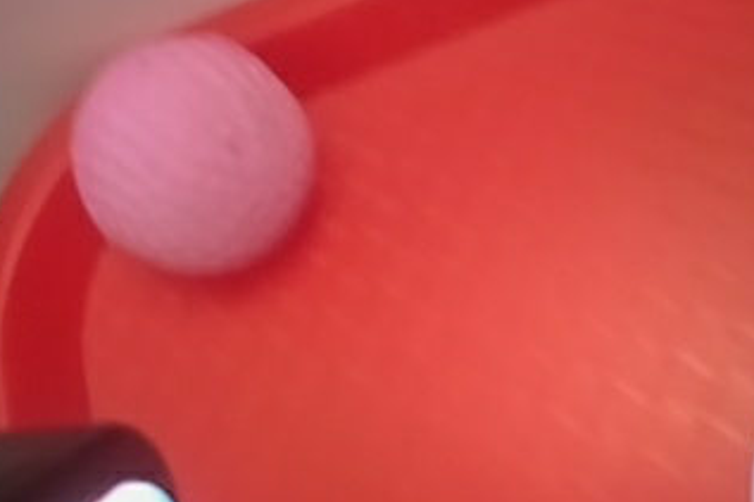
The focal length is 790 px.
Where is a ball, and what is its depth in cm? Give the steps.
Position in the image: (191, 139)
Edge pixels: (72, 154), (312, 154)
Size in the image = 312 − 72 = 240 px
Physical size ≈ 4.2 cm
Depth = focal length × physical size ÷ size in the image = 790 × 4.2 ÷ 240 = 13.8 cm
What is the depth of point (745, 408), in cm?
12.8
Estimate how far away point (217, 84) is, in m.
0.14
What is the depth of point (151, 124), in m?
0.13
